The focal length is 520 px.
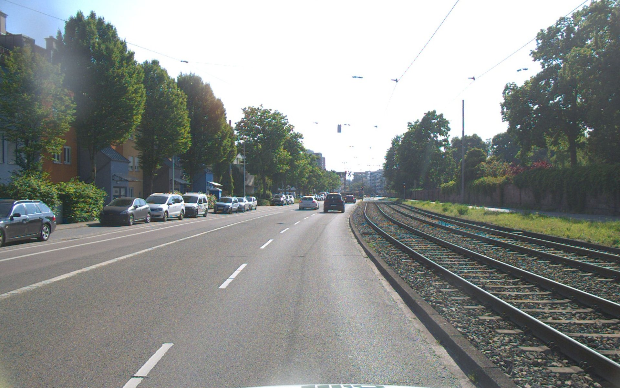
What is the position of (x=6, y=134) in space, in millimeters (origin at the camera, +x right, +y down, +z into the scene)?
(-17663, -3101, 29826)

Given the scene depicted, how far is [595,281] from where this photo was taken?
911 cm

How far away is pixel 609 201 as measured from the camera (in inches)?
1139

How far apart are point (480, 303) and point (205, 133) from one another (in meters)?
48.8

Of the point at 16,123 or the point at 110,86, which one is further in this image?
the point at 110,86

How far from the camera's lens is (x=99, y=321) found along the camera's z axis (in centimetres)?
624

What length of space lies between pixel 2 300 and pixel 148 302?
2084mm

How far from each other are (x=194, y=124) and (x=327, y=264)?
44392mm

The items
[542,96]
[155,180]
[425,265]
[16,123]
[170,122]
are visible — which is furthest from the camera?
[155,180]

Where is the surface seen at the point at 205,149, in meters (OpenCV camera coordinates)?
(-12.03, -4.31, 57.43)

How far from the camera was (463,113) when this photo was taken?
6152 cm

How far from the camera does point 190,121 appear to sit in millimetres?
46100

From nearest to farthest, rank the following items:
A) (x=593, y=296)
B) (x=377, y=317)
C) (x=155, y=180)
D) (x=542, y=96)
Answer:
1. (x=377, y=317)
2. (x=593, y=296)
3. (x=542, y=96)
4. (x=155, y=180)

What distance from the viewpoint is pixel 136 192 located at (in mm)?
48140

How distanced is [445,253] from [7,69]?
2734cm

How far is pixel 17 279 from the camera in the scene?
31.0ft

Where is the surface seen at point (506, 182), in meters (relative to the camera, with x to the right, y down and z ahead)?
(17.10, -0.71, 46.55)

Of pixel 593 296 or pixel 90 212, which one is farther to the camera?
pixel 90 212

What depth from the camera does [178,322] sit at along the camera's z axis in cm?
608

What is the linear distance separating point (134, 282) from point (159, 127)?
120 feet

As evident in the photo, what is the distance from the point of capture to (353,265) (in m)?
11.1

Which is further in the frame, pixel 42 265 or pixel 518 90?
pixel 518 90

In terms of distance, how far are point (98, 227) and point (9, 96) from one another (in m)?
7.64
